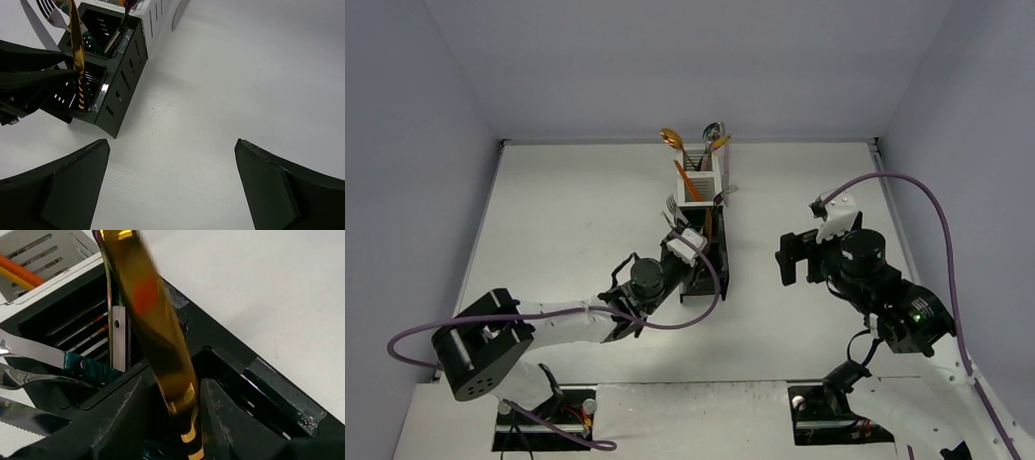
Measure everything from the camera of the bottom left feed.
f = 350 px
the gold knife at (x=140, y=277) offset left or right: Left: 11mm.
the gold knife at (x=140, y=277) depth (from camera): 132mm.
